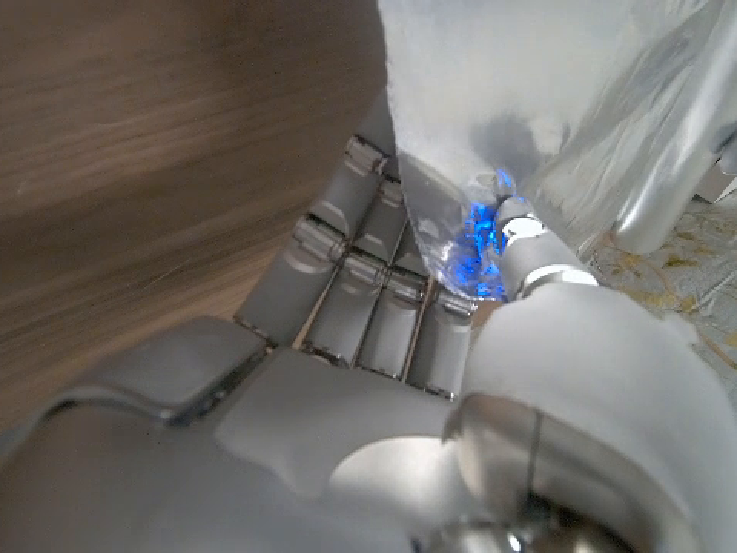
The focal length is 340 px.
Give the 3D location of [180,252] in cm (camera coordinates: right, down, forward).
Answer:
(-11.0, -1.3, 21.5)

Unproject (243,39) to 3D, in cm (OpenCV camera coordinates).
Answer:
(-5.5, -9.8, 16.2)

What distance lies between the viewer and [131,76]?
0.15 m

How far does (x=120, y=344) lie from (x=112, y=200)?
10.2cm

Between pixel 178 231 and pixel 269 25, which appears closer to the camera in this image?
pixel 269 25

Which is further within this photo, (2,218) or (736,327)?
(736,327)

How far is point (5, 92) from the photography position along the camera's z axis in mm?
143

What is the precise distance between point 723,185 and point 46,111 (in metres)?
0.97

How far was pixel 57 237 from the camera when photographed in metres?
0.18

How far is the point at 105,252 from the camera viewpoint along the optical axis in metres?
0.20

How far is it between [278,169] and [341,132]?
1.69 inches

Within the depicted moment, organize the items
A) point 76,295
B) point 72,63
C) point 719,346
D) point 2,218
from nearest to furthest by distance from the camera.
point 72,63
point 2,218
point 76,295
point 719,346

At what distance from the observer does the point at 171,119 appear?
169 millimetres

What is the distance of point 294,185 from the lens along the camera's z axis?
21.9cm

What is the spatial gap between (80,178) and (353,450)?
0.18 m

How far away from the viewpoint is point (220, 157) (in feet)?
0.62

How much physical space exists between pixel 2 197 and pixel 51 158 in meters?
0.03

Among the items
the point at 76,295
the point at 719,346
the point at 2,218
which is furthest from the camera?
the point at 719,346

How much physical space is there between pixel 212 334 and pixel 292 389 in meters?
0.02

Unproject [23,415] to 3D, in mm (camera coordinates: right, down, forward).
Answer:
(-219, 83, 239)

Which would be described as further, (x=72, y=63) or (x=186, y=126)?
(x=186, y=126)

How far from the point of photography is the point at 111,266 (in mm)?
204

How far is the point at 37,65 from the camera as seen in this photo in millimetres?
140
